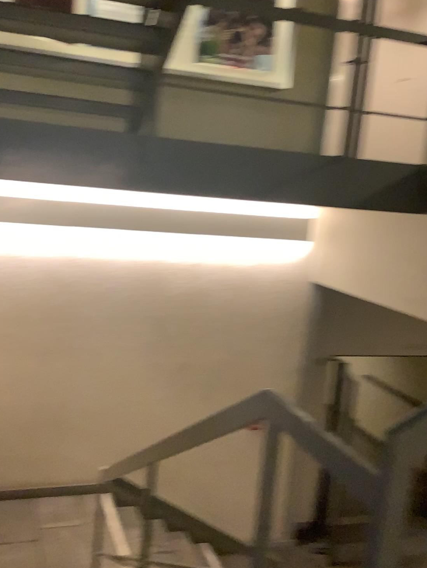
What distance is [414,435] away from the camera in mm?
1207

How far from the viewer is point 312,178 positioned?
4.27 metres

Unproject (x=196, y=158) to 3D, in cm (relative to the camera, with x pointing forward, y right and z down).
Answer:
(400, -11, -81)

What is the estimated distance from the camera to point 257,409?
2.04m

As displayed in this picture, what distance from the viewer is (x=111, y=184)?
3885 millimetres

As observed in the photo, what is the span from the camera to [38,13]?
2.97 meters

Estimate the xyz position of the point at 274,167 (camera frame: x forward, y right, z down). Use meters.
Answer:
(4.20, 0.41, -0.79)

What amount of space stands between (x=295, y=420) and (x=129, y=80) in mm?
2416

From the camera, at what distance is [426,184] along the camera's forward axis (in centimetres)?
457

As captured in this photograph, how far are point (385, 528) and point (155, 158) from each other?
302cm

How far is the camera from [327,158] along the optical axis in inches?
171

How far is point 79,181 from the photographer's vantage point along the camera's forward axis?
12.5 ft

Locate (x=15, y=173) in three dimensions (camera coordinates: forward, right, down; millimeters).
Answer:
(3691, -1192, -668)

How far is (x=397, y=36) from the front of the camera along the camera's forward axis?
4.22 meters
